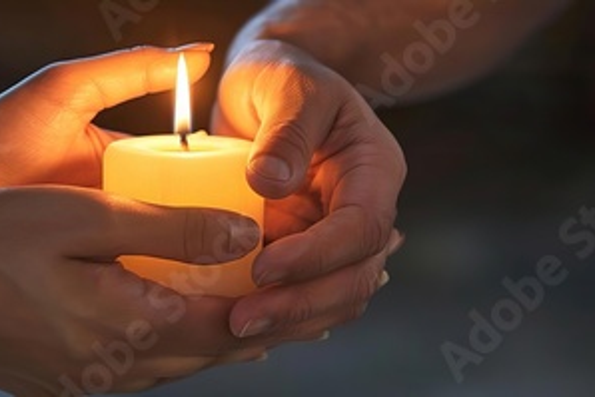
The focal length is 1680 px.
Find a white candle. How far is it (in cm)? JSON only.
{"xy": [186, 190], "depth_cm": 66.7}
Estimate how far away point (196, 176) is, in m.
0.665
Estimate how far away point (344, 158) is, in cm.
75.0
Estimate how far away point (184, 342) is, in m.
0.677
